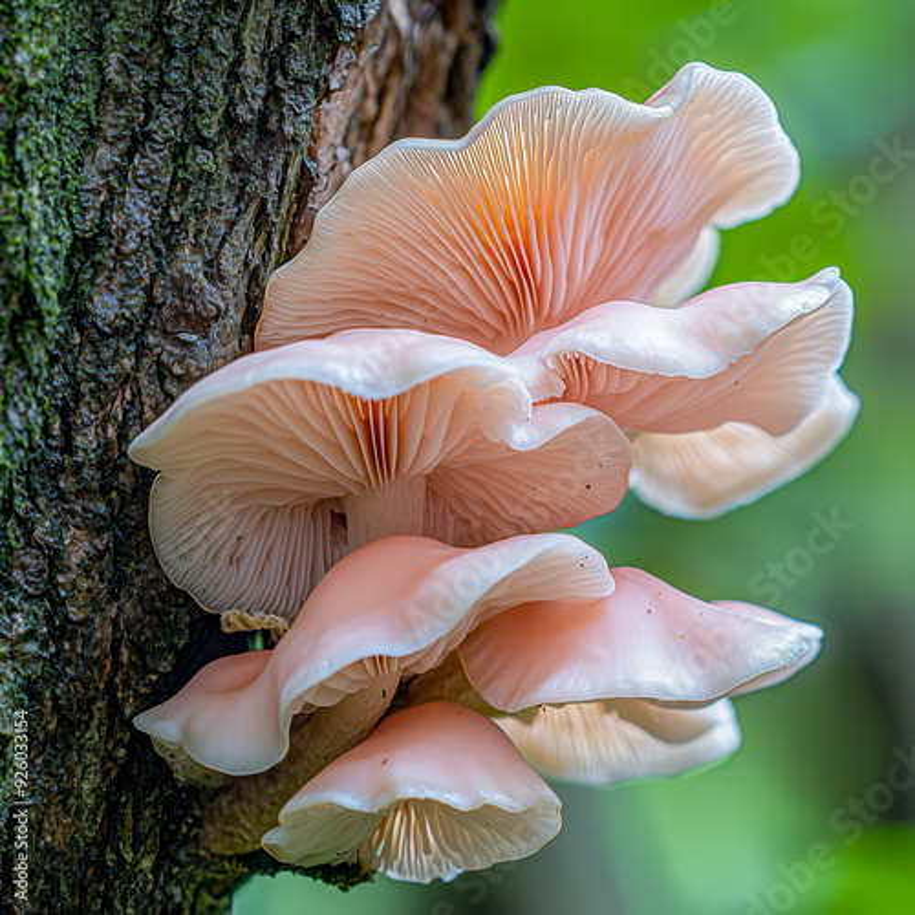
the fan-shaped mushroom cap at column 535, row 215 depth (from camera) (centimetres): 19.5
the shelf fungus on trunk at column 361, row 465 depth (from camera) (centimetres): 18.9
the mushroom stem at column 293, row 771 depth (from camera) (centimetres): 19.3
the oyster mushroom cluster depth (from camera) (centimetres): 20.0
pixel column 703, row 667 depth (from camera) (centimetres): 17.5
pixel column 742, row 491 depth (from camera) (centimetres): 23.6
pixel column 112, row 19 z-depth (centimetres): 18.2
